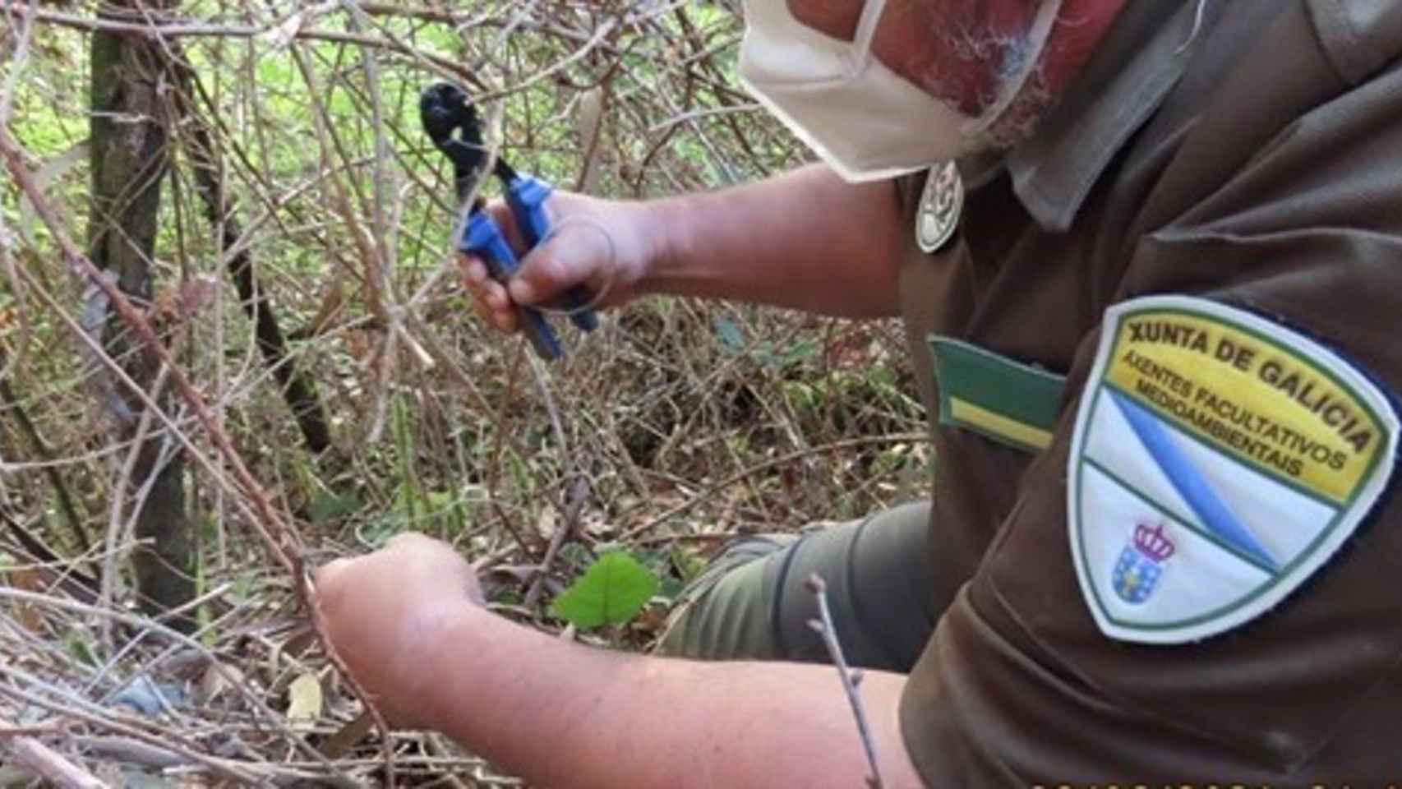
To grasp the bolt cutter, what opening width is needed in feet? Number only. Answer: 0.2
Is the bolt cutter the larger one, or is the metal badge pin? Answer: bolt cutter
